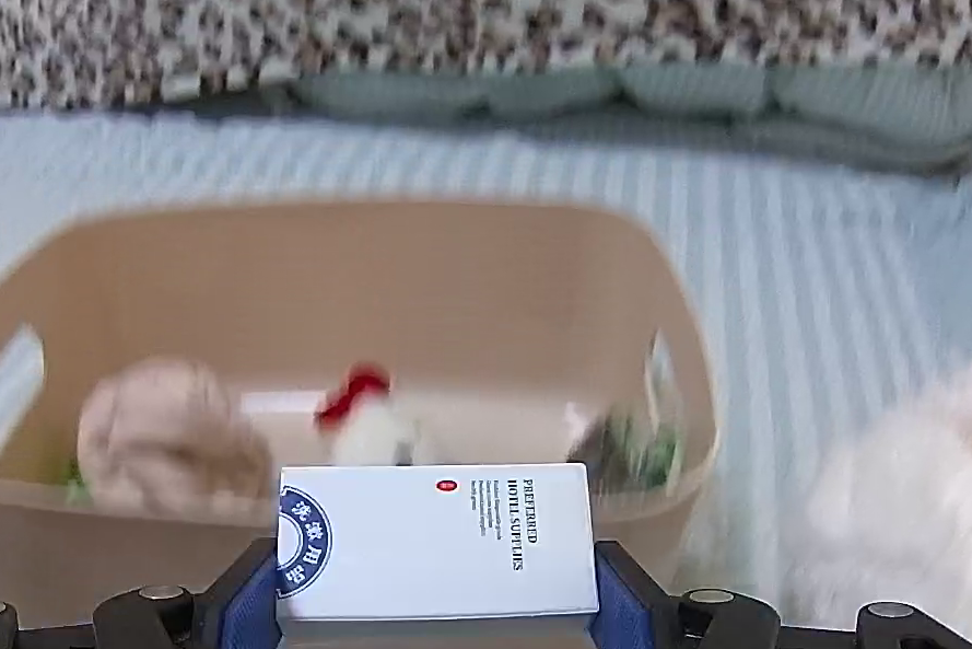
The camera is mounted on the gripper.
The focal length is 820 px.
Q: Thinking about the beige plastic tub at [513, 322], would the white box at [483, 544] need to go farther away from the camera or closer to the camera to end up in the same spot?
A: farther
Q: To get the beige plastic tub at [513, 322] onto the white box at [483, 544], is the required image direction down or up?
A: down
